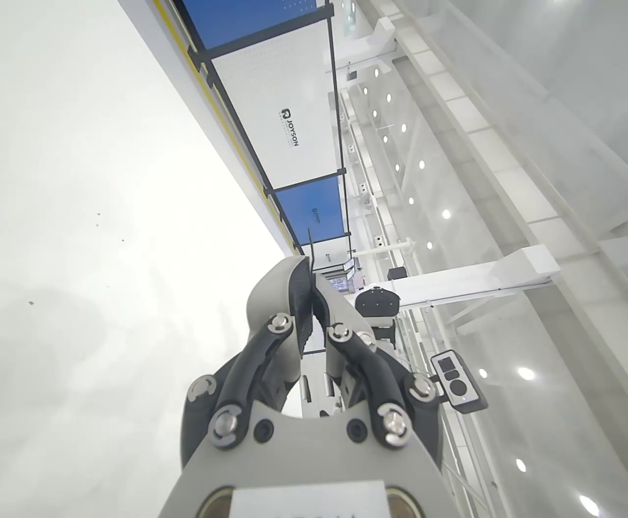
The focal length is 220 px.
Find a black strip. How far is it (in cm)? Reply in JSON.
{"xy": [324, 13], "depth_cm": 125.0}
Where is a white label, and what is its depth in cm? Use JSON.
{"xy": [343, 499], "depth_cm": 4.8}
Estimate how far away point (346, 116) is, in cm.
542.5
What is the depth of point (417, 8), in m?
4.101
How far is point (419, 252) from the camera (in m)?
4.695
